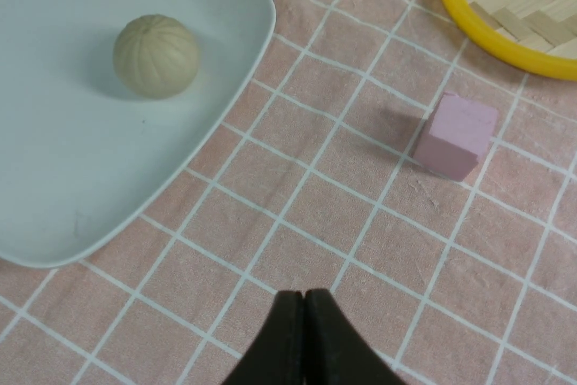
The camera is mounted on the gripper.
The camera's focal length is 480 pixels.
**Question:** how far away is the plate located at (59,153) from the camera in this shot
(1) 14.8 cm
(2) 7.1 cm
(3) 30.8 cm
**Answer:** 3

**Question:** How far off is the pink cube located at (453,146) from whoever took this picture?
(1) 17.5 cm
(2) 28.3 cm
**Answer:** 2

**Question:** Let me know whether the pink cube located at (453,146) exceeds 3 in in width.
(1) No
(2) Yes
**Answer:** 1

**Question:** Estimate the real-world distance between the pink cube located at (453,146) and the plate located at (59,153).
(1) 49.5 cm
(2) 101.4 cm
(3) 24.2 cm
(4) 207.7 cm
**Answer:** 3

